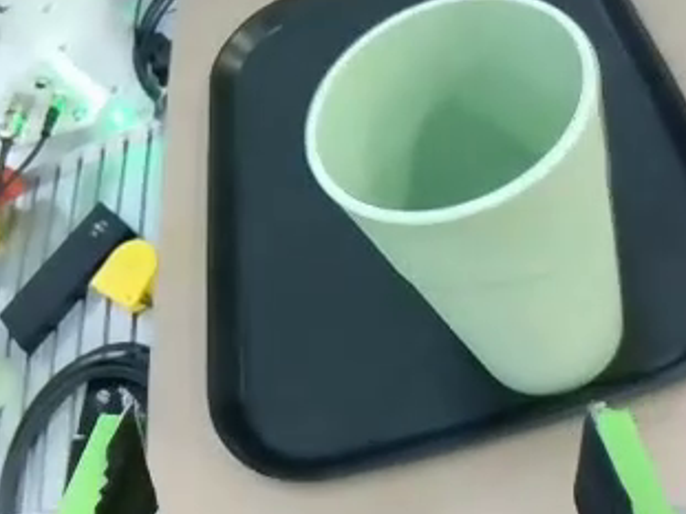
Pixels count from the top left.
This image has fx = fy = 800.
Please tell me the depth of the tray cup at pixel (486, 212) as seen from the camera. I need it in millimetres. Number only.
201
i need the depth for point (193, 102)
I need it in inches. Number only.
21.1
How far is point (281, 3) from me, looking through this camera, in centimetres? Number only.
53.2
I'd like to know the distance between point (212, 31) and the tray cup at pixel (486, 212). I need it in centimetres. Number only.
42.1
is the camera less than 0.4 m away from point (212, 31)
no
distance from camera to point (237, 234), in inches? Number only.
17.8
